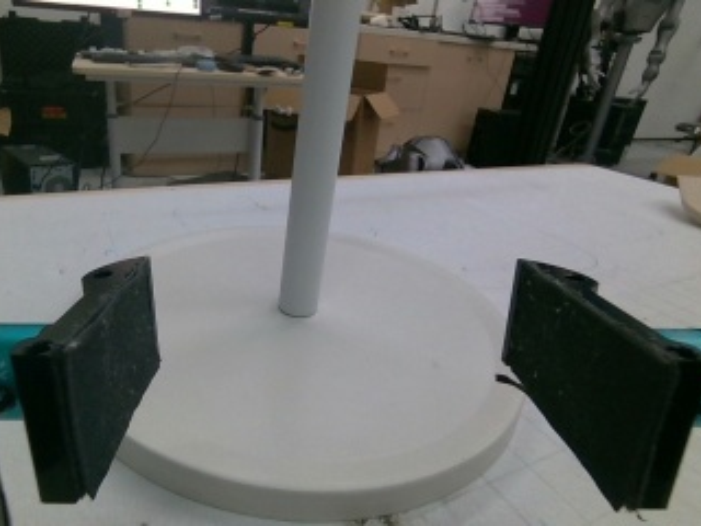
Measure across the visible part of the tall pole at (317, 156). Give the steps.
Actual span ~ 1.8 cm
Endpoints: (294, 153), (338, 160)
Apparent span = sqrt((338 - 294)**2 + (160 - 153)**2) = 45 px
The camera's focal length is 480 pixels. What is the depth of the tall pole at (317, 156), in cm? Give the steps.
Distance from the camera = focal length * actual span / apparent span = 480 * 1.8 / 45 = 19.2 cm
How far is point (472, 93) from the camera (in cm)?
330.7
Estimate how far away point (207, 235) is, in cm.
30.5
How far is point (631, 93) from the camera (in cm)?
387.2
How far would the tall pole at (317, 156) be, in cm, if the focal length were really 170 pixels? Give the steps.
Distance from the camera = focal length * actual span / apparent span = 170 * 1.8 / 45 = 6.8 cm
